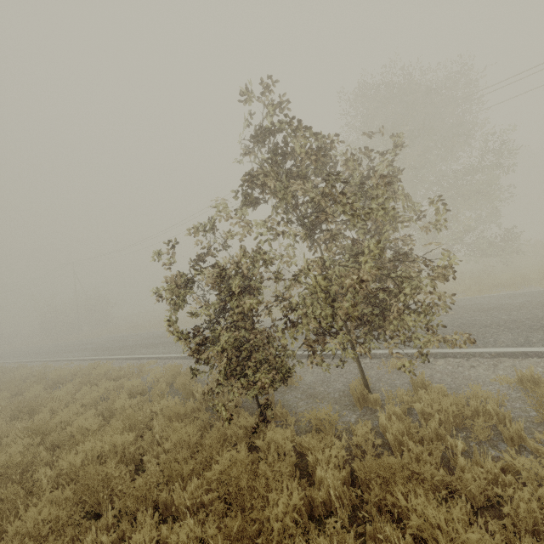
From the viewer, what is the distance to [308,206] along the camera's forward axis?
5.53 m

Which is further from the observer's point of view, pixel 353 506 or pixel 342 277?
pixel 342 277

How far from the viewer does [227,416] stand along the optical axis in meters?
4.41

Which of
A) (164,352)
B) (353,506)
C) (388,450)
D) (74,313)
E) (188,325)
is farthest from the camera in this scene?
(74,313)

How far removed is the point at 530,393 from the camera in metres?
4.58

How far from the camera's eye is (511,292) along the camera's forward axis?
37.6 feet

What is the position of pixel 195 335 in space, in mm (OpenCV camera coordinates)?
(-1335, 1111, 4773)

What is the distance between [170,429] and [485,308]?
33.7 feet

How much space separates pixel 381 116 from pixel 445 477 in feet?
62.8

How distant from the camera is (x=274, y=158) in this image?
477 centimetres

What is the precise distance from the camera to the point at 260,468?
355cm

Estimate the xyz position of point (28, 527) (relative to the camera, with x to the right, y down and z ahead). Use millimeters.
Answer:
(-3011, 3158, 3363)

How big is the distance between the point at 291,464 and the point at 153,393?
489 centimetres

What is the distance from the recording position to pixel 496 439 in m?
3.75

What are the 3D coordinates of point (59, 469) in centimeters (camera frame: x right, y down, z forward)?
(-380, 353, 486)

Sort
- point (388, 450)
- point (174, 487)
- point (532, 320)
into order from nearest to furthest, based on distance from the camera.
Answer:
point (174, 487) → point (388, 450) → point (532, 320)

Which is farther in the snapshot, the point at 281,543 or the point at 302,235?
the point at 302,235

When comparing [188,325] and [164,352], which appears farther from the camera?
[188,325]

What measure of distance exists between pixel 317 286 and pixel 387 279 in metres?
2.31

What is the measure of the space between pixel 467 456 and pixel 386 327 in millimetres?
2049
